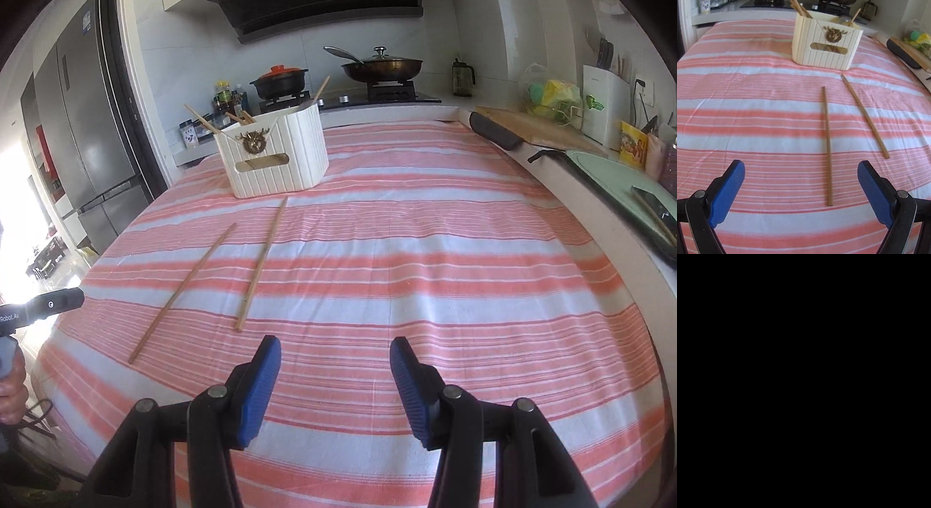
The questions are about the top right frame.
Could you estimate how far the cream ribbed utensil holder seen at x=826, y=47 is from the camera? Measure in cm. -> 34 centimeters
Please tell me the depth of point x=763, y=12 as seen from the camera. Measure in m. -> 0.57 meters
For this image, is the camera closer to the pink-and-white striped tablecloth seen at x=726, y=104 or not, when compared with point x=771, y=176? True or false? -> false
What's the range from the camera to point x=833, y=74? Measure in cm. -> 37 centimeters
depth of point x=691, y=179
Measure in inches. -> 6 inches
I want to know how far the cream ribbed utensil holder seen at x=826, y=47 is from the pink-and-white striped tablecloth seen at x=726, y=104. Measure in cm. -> 26 centimeters
